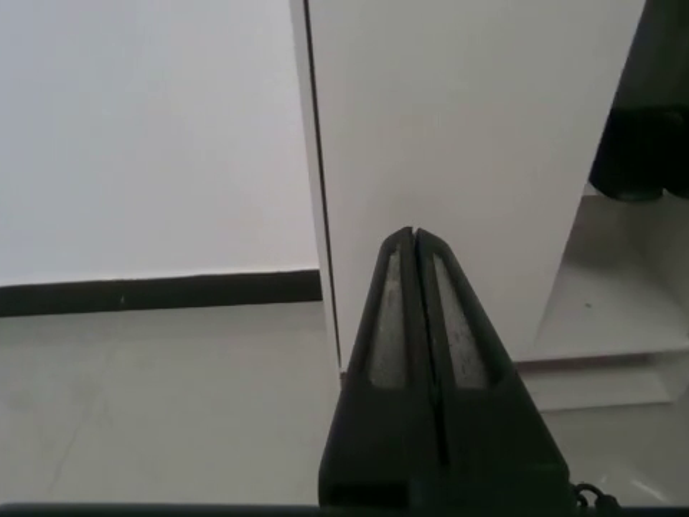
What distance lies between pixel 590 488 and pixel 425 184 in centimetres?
44.1

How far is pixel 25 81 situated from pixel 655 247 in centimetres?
86.9

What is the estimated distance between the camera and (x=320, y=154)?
1.199ft

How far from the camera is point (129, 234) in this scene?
0.75 meters

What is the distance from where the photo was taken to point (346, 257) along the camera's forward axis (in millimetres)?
434

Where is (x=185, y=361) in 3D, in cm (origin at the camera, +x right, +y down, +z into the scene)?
(-24.9, 16.2, 75.9)

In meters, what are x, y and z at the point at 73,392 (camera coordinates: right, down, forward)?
(-0.406, 0.202, 0.731)

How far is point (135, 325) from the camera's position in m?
0.82

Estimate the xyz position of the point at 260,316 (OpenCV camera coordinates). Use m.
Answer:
(-0.143, 0.100, 0.818)

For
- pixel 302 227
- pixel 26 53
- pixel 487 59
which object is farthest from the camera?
pixel 302 227

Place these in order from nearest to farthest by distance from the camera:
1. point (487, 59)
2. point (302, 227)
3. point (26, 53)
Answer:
point (487, 59)
point (26, 53)
point (302, 227)

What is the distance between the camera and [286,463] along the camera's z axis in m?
0.62

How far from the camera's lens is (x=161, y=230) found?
2.455 ft

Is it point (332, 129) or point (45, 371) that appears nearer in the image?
point (332, 129)

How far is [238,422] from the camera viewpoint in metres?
0.68

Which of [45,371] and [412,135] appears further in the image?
[45,371]

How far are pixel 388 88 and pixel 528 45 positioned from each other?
10.2cm

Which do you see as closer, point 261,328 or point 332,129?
point 332,129

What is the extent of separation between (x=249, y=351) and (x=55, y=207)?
35.4 cm

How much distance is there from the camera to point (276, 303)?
83.5 centimetres

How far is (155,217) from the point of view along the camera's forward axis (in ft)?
2.40

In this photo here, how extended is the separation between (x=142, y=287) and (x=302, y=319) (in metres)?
0.27

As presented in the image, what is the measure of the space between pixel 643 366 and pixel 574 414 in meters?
0.13
